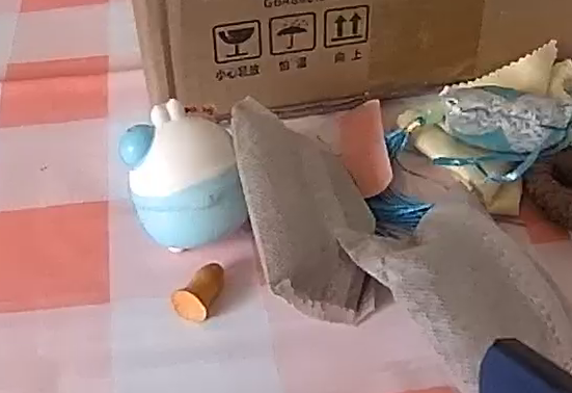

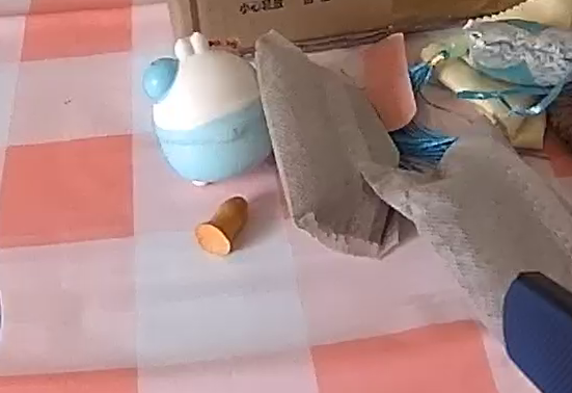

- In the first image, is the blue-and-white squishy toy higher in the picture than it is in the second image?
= no
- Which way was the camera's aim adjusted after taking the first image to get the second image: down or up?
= down
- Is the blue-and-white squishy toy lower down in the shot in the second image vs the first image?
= no
